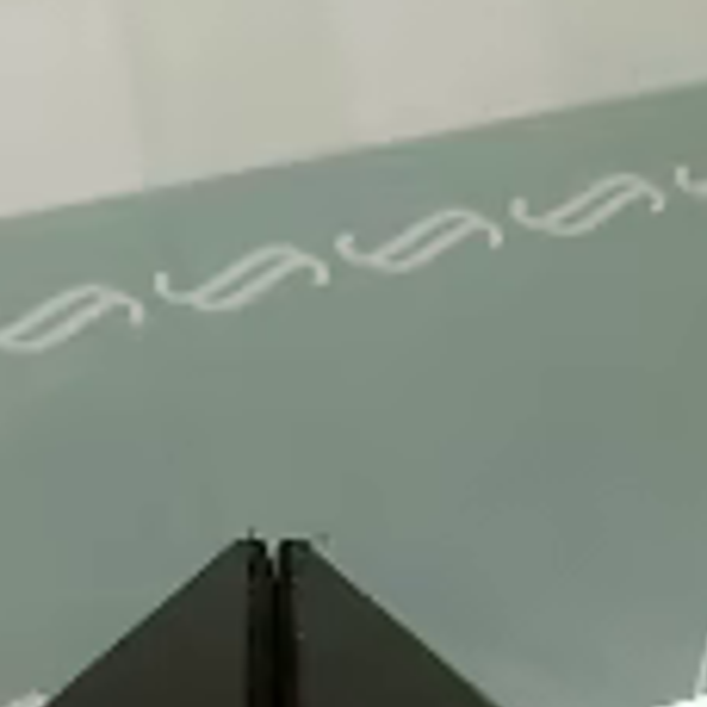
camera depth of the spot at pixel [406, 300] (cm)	28
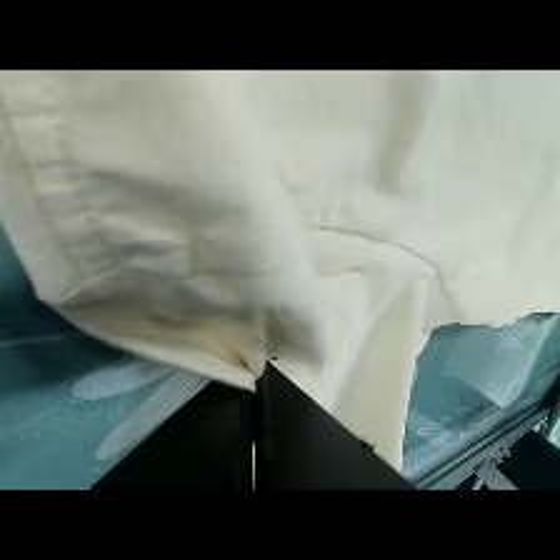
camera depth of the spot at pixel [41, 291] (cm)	12
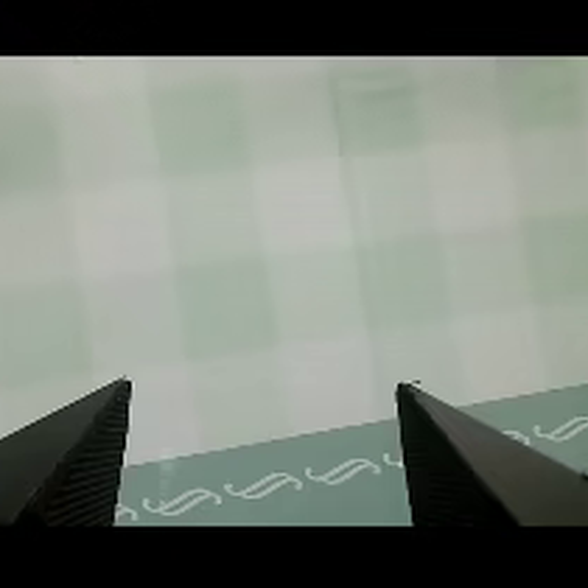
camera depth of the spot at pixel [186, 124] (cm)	29
